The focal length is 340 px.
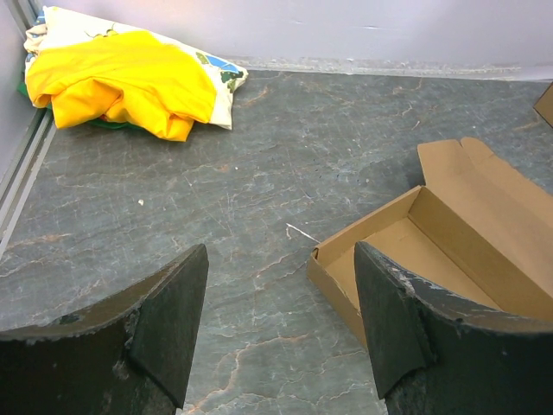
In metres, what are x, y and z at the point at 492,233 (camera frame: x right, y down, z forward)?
(0.261, 0.033, 0.413)

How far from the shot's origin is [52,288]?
0.378 m

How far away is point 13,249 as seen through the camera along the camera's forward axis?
0.401 m

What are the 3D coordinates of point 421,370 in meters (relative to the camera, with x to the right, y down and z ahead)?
(0.032, 0.038, 0.077)

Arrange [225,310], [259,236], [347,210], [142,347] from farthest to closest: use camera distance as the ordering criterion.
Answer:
[347,210], [259,236], [225,310], [142,347]

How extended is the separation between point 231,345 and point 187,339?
26.6cm

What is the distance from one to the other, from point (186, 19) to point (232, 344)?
55.1 centimetres

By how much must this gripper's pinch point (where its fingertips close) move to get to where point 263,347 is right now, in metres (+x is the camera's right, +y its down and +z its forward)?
(-0.018, 0.132, 0.214)

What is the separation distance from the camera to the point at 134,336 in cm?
7.6

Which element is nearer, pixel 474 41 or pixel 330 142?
pixel 330 142

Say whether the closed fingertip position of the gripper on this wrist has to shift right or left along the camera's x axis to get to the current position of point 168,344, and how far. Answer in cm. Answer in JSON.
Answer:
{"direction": "left", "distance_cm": 3.1}

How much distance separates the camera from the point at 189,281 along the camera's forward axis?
0.120m

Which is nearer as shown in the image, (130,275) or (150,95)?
(130,275)

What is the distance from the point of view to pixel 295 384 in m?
0.344

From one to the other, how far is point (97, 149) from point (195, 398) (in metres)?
0.383

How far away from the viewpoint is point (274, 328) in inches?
14.77

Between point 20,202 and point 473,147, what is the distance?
67.4 centimetres

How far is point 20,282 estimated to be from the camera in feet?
1.242

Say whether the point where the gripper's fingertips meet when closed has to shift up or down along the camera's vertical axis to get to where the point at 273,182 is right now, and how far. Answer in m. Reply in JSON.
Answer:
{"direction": "up", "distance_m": 0.055}

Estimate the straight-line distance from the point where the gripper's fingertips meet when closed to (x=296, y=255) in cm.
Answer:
28.8

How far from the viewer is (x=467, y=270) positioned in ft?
1.434

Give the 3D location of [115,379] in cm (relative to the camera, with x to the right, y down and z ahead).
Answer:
(-3.4, 3.5, 6.8)

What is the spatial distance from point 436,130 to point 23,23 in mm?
741

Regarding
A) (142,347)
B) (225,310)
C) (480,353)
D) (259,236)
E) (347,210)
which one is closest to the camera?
(480,353)

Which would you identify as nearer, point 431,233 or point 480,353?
point 480,353

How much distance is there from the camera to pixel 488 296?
16.67 inches

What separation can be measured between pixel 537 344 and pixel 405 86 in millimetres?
731
